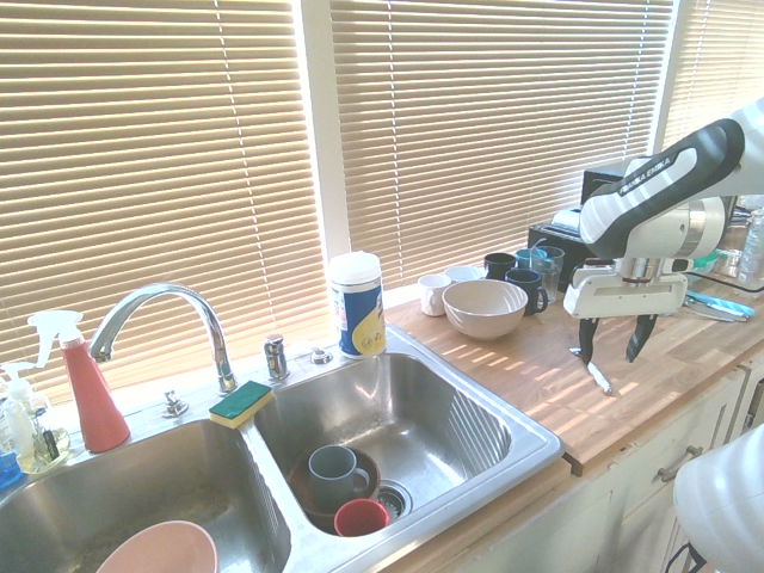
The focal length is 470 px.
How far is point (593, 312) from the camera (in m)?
0.77
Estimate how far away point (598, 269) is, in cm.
75.2
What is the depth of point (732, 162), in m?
0.45
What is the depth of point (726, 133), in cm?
45.0
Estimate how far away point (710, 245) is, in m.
0.61
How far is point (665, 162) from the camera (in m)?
0.51
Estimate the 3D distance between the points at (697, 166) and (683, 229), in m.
0.15
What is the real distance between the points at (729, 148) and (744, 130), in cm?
1.9
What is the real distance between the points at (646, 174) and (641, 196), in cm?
2.4
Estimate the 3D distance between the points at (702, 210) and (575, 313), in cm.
23.2
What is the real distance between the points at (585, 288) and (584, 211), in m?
0.15
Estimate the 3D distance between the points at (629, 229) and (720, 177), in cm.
12.9
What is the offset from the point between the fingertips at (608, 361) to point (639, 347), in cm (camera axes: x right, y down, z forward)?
4.7, -2.5, -1.4
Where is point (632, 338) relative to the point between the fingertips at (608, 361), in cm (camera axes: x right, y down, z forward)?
3.9, -4.0, -0.5
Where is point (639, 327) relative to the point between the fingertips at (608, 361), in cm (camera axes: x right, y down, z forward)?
4.1, -6.1, -2.4
